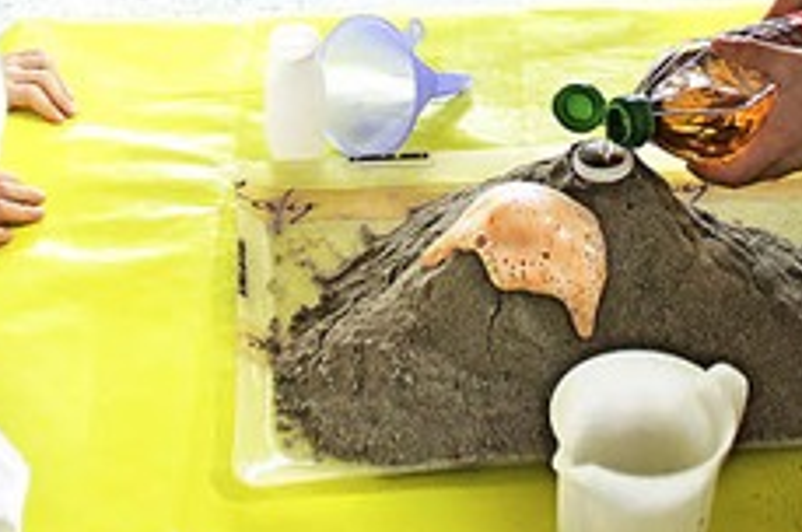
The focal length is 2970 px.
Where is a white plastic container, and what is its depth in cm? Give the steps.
Pixel: (295, 92)
Edge pixels: (292, 26), (295, 159)
Apparent size = √((295 - 292)² + (159 - 26)²) = 133 px
Real size ≈ 8.4 cm
Distance = focal length · real size / apparent size = 2970 · 8.4 / 133 = 187.6 cm
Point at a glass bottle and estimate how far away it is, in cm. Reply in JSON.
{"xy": [719, 85], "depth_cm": 184.4}
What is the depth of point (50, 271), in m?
1.771
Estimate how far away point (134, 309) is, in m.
1.739
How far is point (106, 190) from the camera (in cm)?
184.9
